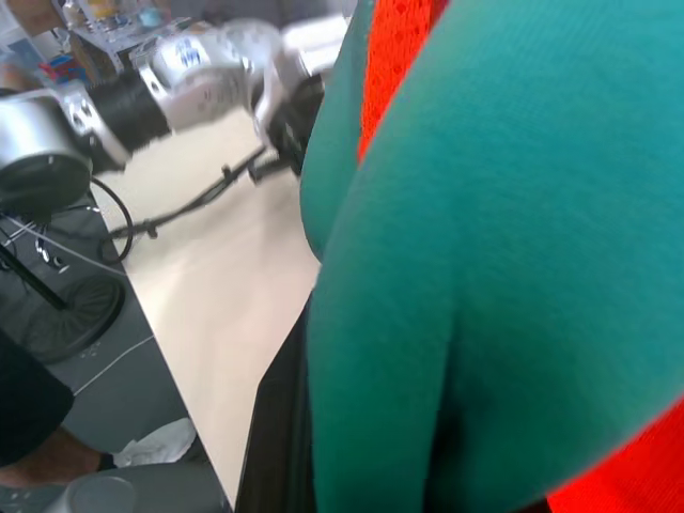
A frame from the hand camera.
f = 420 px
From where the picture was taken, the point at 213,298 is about 32 centimeters away.
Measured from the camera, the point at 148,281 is 36 centimeters away.
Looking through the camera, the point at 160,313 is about 32 centimeters away.
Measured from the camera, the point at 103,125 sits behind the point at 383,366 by 24 centimeters.
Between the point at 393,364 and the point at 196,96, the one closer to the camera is the point at 393,364.
